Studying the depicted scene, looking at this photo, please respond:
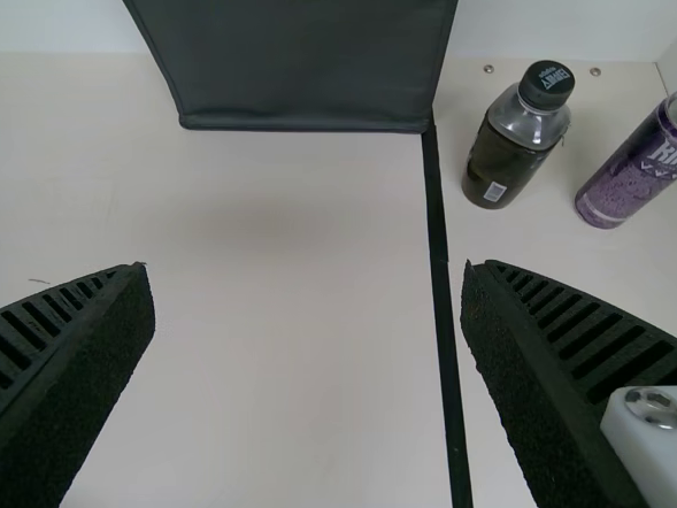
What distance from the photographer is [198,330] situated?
439 mm

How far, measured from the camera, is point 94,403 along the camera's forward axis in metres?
0.086

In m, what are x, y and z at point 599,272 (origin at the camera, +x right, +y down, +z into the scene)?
(0.275, 0.020, 0.472)

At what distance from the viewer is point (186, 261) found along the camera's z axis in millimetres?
468

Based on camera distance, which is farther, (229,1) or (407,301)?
(407,301)

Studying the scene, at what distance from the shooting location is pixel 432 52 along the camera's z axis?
1.454ft

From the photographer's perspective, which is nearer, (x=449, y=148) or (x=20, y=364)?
(x=20, y=364)

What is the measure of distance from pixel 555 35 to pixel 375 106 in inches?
10.43

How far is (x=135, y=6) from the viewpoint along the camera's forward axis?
0.396m

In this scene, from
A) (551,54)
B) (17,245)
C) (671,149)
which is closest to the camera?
(671,149)

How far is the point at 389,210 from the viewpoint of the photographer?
49.6 cm

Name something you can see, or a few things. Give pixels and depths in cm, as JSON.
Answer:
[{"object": "purple can", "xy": [644, 171], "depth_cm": 39.9}, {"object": "dark bottle", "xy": [517, 143], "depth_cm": 39.2}, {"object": "black strip", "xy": [441, 293], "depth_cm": 45.8}]

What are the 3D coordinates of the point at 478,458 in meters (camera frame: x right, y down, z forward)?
(0.123, 0.179, 0.397)

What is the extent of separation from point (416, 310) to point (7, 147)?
1.655ft

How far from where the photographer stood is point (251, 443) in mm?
399

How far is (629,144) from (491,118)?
131 millimetres

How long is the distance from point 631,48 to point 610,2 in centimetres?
8.9

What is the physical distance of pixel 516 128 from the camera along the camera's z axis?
38.7 centimetres
